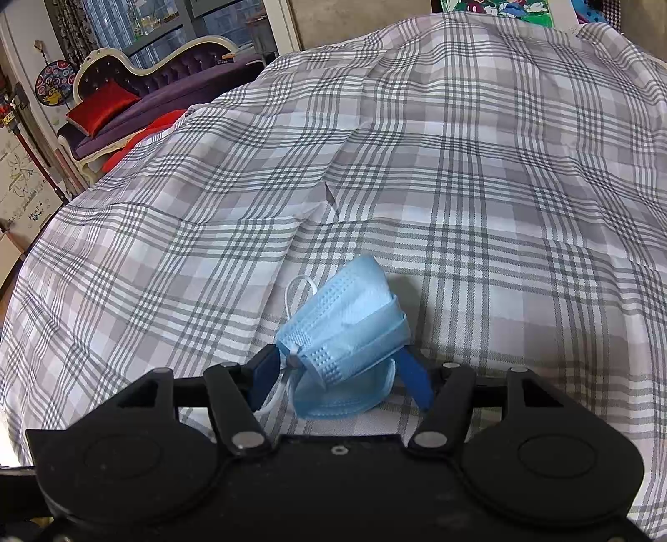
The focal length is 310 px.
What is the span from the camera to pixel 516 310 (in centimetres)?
18.0

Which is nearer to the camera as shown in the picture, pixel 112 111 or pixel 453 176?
pixel 453 176

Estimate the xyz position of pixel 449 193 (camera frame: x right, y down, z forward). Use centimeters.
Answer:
(9.5, -7.2, 25.9)

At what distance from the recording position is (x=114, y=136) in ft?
4.008

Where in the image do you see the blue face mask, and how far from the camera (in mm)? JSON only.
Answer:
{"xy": [346, 325], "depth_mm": 131}

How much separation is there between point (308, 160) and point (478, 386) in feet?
1.050

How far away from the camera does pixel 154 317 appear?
25.9 centimetres

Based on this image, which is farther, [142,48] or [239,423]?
[142,48]

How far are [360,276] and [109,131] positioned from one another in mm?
1827

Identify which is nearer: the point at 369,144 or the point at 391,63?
the point at 369,144

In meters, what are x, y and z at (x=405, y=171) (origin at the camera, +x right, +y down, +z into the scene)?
(0.063, -0.102, 0.294)

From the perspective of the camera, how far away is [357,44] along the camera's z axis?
0.526m

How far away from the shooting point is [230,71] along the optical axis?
97.4 centimetres

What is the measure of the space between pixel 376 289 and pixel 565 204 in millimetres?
234

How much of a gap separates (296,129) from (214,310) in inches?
11.20

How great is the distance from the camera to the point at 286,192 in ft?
1.020

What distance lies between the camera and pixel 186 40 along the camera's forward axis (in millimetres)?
1349

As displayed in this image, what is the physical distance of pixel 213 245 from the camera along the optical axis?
0.967 feet
